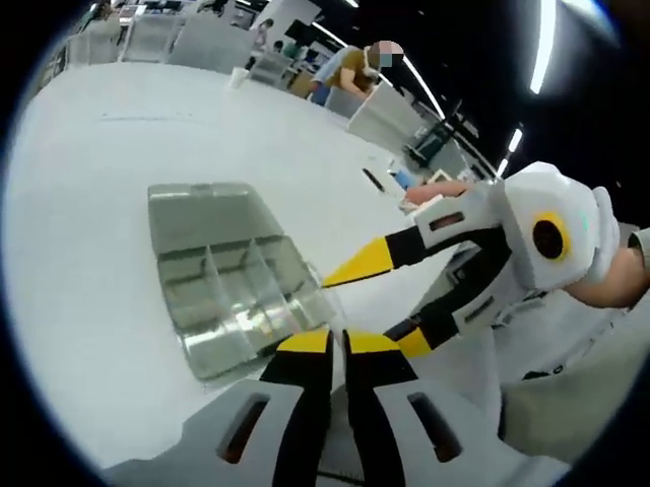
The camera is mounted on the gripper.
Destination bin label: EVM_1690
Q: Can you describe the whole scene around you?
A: You are looking over a large white table where a clear plastic box with dividers sits with its lid open. Your gripper's yellow-and-black tips are at the bottom, and another similar gripper comes in from the right near a person's arm. Behind the table is an office-like room with a dark ceiling, strip lights and people in the background.
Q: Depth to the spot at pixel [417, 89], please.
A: 165.5 inches.
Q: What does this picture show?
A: It shows a wide-angle view of a white table with an open clear compartment box on it, and grippers with black and yellow tips reaching in nearby.
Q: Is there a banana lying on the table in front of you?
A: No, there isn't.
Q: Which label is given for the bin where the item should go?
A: The item should go in the bin labelled EVM_1690.
